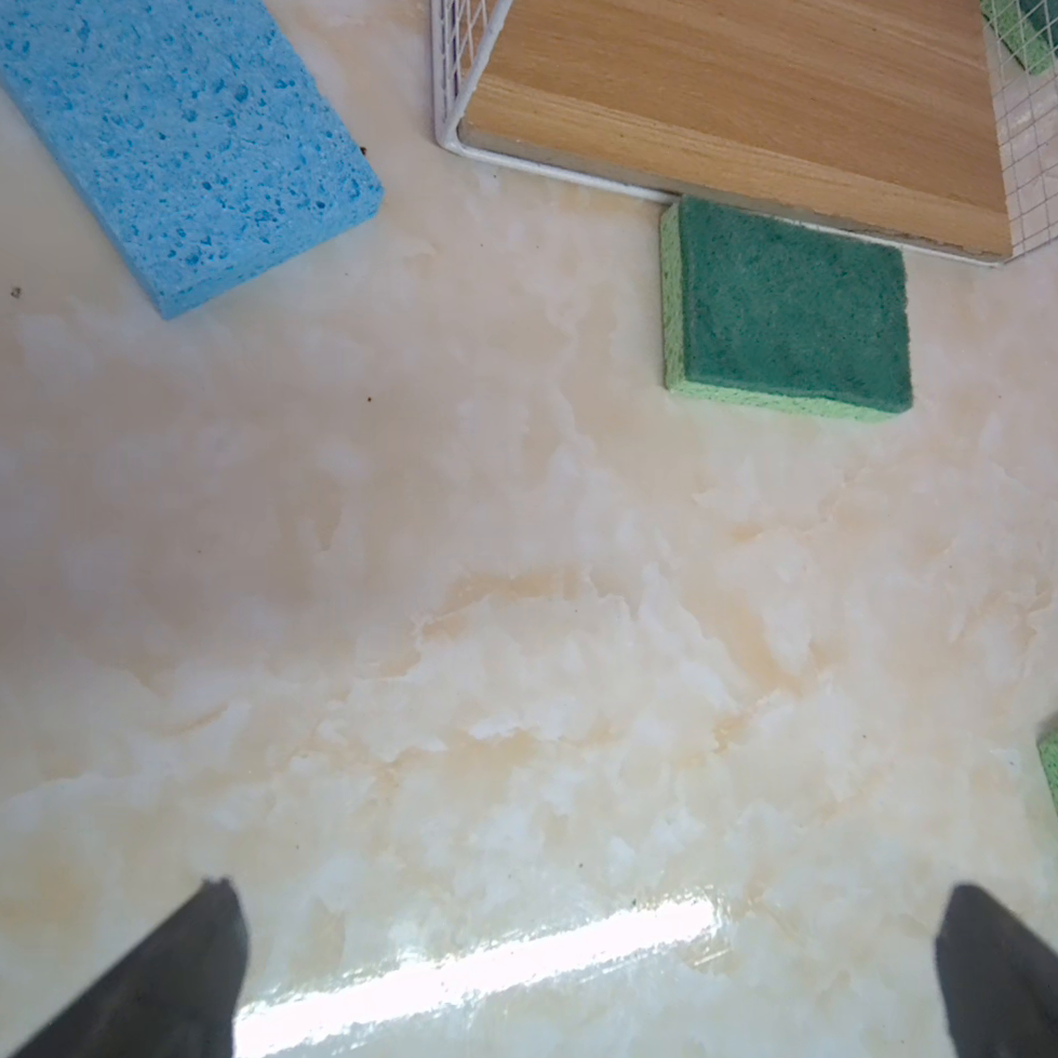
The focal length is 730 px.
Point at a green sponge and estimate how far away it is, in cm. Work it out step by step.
Pixel: (780, 298)
Edge pixels: (772, 406), (799, 226)
Span in the image = √((799 - 772)² + (406 - 226)²) = 182 px
Real span ≈ 7.5 cm
Depth = focal length · real span / span in the image = 730 · 7.5 / 182 = 30.1 cm
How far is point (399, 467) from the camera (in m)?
0.239
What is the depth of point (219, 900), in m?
0.089
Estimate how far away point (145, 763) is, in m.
0.199
